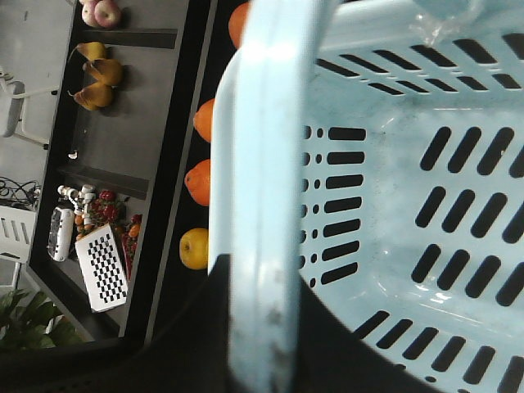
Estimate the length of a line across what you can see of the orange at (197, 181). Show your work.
Real span ~ 7.1 cm
Opposite edges: (197, 164), (197, 202)
Span in pixels = 202 - 164 = 38 px
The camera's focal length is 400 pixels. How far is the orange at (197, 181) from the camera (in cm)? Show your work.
Distance = focal length * real span / span in pixels = 400 * 7.1 / 38 = 74.7 cm
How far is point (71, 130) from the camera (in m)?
1.39
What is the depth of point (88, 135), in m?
1.32
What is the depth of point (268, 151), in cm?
7.9
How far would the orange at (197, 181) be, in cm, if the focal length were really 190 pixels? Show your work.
Distance = focal length * real span / span in pixels = 190 * 7.1 / 38 = 35.5 cm
